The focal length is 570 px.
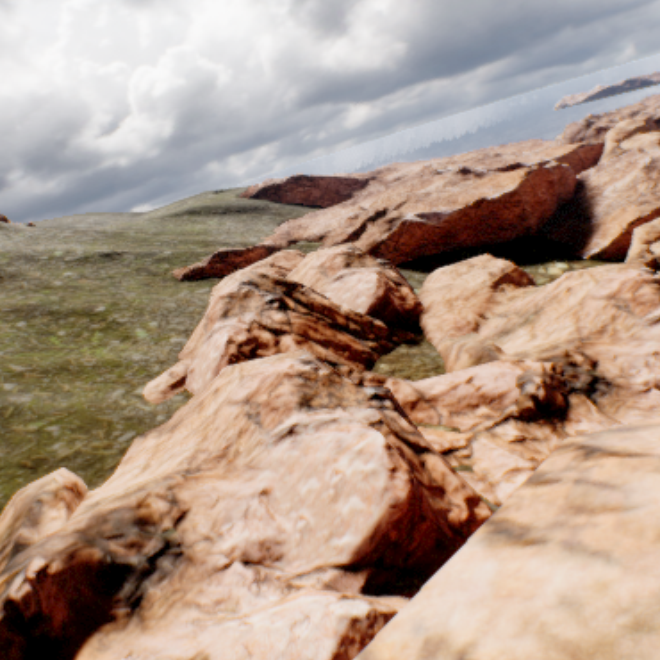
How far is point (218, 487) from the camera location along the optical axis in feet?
79.0

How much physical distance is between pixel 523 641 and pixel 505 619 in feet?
0.73

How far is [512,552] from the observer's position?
4.13 m

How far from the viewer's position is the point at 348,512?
2050 centimetres

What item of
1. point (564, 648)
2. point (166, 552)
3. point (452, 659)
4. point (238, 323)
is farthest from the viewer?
point (238, 323)

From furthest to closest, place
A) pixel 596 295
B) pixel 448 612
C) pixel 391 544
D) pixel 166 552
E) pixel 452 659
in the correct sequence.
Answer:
1. pixel 596 295
2. pixel 166 552
3. pixel 391 544
4. pixel 448 612
5. pixel 452 659

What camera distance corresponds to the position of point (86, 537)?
20.9m

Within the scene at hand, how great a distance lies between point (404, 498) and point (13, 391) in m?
27.9

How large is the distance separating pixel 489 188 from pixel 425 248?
1374cm

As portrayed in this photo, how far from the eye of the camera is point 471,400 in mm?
36323

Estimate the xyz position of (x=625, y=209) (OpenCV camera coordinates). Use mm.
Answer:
(35129, -15015, 71750)

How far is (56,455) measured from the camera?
30193 mm

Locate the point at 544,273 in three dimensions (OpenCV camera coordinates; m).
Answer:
(23.38, -6.69, 65.88)

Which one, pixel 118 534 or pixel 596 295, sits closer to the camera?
pixel 118 534

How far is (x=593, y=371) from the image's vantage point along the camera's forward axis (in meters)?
38.1

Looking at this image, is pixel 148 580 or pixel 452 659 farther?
pixel 148 580

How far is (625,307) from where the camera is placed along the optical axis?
135 ft

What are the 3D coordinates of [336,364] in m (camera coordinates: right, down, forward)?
(0.22, 2.10, 39.24)

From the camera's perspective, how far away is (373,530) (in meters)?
19.9

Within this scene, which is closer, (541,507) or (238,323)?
(541,507)

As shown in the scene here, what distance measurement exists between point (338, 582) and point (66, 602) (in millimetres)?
8700

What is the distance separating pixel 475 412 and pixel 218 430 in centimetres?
1609

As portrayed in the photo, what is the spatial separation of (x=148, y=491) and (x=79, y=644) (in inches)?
241
